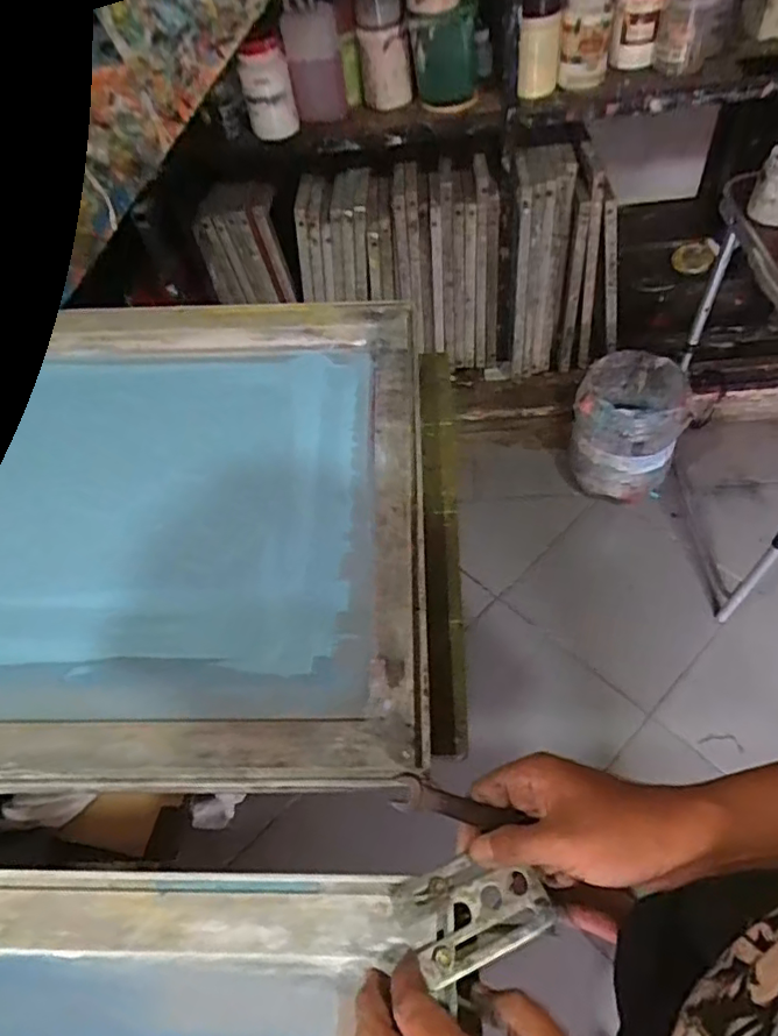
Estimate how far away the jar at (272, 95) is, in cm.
126.7
